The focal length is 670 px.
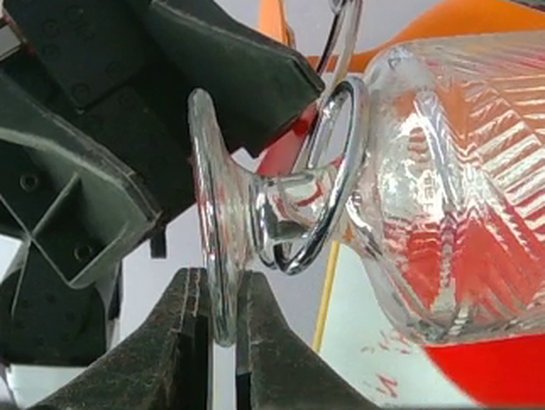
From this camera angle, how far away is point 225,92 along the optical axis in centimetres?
22.5

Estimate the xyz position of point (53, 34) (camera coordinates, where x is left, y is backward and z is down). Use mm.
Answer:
(81, -241, -63)

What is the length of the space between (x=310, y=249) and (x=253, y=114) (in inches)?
3.39

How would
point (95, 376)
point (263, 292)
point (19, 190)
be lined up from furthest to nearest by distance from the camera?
point (19, 190) > point (263, 292) > point (95, 376)

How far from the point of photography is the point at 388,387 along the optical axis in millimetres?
587

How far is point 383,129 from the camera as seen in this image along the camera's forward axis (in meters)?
0.132

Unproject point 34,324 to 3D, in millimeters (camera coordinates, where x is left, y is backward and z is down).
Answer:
(122, -335, 61)

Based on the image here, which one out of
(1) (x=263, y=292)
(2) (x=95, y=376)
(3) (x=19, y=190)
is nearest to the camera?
(2) (x=95, y=376)

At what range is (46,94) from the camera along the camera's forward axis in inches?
9.75

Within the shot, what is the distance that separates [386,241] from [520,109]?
3.6 centimetres

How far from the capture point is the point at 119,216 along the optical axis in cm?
17.9

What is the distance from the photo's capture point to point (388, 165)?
0.427ft

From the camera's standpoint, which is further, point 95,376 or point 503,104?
point 503,104

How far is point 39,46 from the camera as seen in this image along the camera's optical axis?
0.783 ft

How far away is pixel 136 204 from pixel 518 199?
0.290ft

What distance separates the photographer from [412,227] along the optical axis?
0.424 ft

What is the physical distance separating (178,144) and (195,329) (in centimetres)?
14.9

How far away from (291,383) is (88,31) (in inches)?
7.78

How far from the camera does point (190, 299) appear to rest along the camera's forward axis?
120mm

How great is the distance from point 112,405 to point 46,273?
267mm

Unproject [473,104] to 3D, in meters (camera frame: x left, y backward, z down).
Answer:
(-0.038, -0.126, -0.019)
